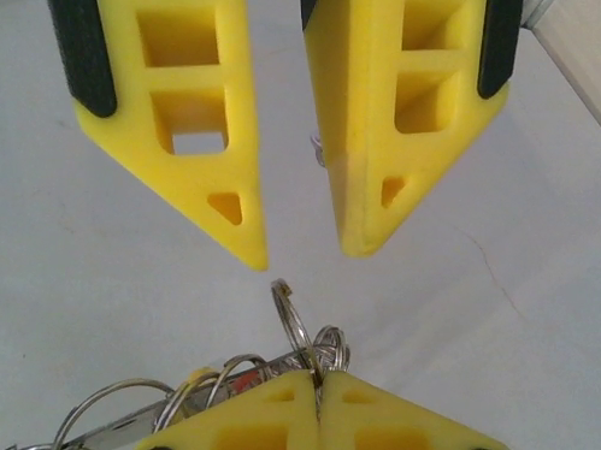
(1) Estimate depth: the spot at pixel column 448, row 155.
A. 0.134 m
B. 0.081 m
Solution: B
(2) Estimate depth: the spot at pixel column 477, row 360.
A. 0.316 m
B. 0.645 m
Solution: A
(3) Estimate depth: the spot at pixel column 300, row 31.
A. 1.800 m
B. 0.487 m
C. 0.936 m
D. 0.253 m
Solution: B
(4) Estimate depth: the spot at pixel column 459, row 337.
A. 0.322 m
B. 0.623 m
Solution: A
